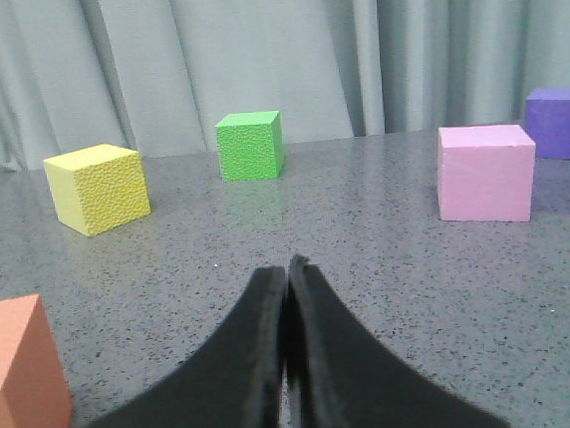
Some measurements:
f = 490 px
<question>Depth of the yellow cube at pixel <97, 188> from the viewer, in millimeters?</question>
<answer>410</answer>
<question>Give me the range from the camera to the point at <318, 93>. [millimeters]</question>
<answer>619</answer>
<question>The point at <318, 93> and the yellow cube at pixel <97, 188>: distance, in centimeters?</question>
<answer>31.8</answer>
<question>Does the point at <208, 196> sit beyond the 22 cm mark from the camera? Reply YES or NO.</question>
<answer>YES</answer>
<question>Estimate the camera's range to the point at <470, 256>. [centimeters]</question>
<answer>32.6</answer>
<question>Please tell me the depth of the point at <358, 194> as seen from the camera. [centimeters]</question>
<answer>44.9</answer>
